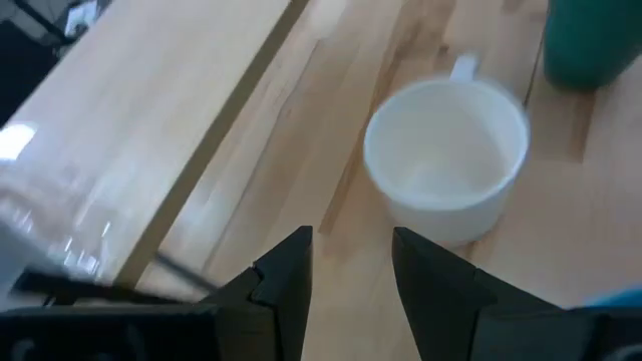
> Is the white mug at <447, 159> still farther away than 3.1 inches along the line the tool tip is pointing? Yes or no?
Yes
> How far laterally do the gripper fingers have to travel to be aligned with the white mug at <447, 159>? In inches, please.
3.4 to the right
